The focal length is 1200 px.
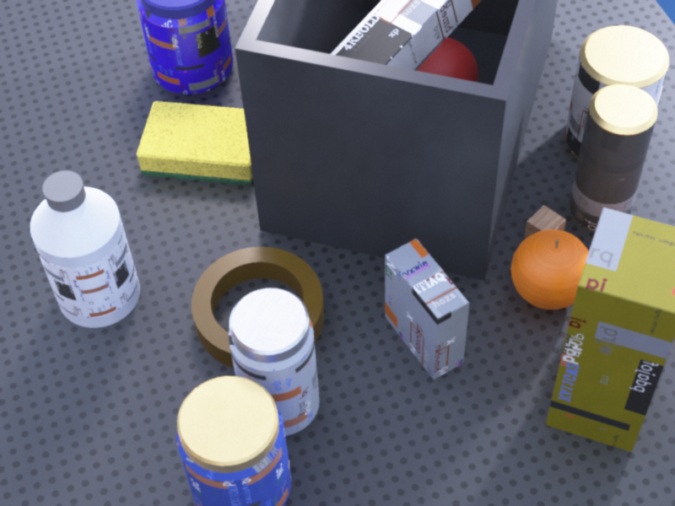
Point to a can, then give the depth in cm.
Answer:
[612, 153], 95.2 cm

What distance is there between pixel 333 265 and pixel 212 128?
0.17 m

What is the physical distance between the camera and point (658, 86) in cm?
100.7

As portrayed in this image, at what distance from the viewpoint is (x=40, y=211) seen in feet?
3.03

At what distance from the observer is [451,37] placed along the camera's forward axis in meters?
1.18

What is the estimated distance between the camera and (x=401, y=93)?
860mm

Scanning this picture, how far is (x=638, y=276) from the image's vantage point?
77.9cm

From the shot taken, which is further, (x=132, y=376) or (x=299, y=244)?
(x=299, y=244)

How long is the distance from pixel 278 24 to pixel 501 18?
1.037ft

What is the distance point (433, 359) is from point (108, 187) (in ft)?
1.14

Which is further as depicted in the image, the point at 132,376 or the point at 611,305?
the point at 132,376

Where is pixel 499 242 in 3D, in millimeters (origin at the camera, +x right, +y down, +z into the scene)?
(139, -9, 1036)

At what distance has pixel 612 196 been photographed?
3.262 ft

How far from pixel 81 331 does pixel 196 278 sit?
105mm

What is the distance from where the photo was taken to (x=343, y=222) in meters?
1.01

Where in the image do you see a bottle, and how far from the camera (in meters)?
(84,251), 0.918 meters

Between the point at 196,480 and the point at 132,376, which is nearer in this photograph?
the point at 196,480

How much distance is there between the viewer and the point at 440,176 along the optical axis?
0.92 meters

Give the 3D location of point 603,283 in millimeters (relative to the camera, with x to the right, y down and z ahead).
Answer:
(172, 20, 777)
